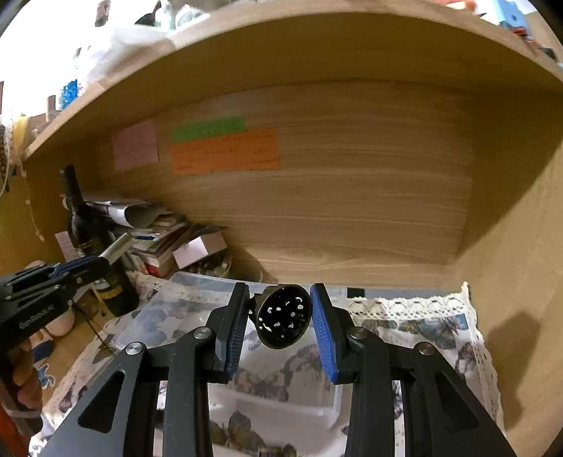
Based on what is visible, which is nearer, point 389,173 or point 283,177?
point 389,173

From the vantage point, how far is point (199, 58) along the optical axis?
123mm

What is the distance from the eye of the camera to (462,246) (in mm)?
298

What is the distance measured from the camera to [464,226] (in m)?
0.295

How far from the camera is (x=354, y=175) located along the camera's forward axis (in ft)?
1.048

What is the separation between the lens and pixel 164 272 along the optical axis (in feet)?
1.181

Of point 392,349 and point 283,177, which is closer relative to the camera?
point 392,349

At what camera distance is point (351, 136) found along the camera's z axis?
0.967 feet

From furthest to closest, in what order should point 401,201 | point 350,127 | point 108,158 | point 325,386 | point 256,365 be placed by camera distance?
1. point 108,158
2. point 401,201
3. point 350,127
4. point 256,365
5. point 325,386

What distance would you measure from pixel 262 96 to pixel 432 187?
291mm

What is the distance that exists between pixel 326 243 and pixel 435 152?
23.4cm

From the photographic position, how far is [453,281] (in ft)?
1.042

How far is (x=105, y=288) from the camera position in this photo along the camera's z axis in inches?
11.77

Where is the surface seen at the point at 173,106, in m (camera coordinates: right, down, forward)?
(-0.176, -0.204, 0.308)

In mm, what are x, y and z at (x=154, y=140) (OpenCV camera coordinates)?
(-240, -169, 364)

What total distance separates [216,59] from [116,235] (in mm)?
330

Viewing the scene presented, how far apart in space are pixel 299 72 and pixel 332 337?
0.825 ft
